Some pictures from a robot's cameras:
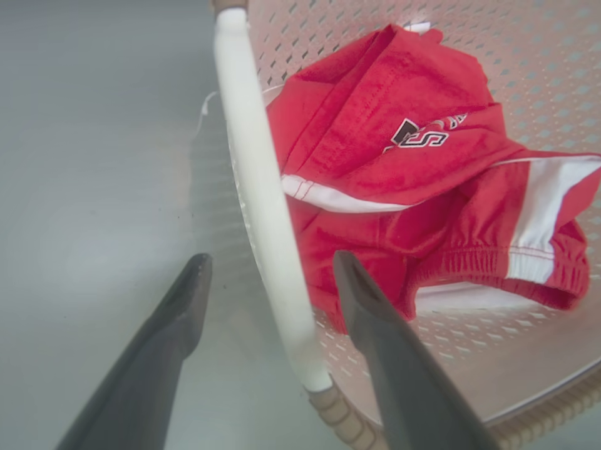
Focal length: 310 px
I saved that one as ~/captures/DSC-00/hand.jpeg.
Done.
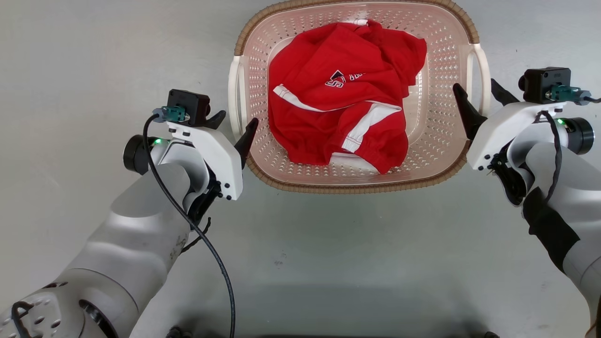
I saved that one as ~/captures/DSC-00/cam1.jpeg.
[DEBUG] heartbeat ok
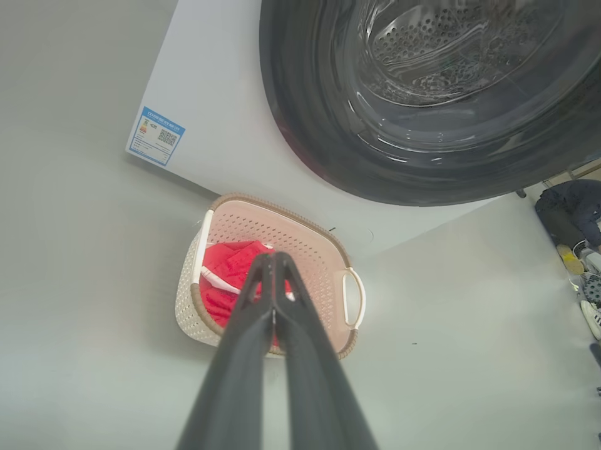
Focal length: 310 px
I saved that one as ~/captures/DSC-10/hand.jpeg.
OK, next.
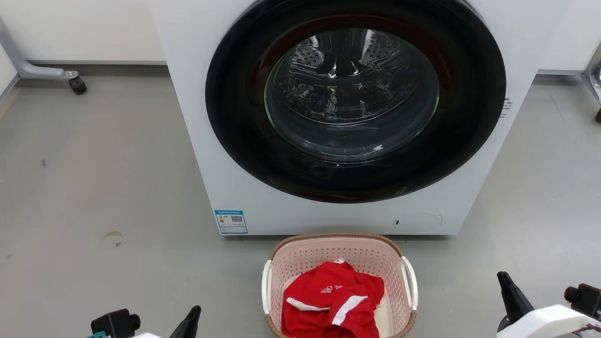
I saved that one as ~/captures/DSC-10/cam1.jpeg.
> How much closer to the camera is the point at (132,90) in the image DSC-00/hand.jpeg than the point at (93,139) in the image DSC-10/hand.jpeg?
31.3 cm
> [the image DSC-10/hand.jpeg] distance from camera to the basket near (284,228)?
55.9 cm
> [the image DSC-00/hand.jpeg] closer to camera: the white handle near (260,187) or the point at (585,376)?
the white handle near (260,187)
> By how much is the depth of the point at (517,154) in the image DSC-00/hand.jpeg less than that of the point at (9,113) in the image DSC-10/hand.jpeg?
25.8 cm
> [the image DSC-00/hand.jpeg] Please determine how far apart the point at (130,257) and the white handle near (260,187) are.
18.0 cm
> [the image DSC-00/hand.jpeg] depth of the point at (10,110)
18.3 cm
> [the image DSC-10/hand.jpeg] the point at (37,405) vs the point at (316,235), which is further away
the point at (316,235)
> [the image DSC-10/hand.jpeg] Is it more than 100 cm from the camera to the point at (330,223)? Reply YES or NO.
NO
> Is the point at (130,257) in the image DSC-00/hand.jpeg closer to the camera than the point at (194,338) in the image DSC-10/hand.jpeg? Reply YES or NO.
YES
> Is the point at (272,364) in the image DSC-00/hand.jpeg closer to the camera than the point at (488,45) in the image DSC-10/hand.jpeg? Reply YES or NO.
YES
